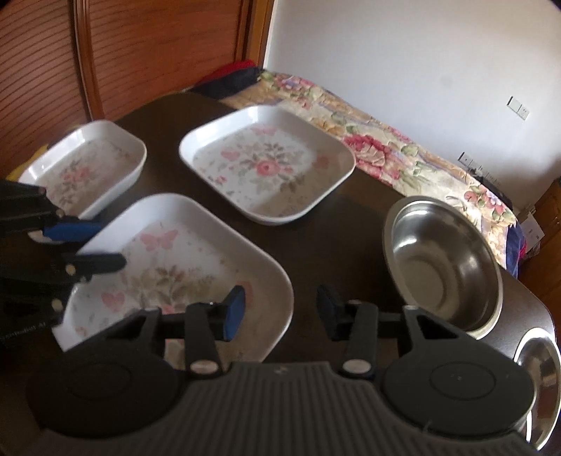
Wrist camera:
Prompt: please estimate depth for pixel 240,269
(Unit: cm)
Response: 17.3

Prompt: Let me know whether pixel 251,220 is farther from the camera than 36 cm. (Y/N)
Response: N

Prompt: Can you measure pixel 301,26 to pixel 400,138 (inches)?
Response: 51.2

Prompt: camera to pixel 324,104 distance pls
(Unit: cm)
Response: 105.1

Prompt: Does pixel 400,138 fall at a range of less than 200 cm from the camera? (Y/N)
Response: Y

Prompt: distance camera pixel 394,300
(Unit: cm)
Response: 18.1

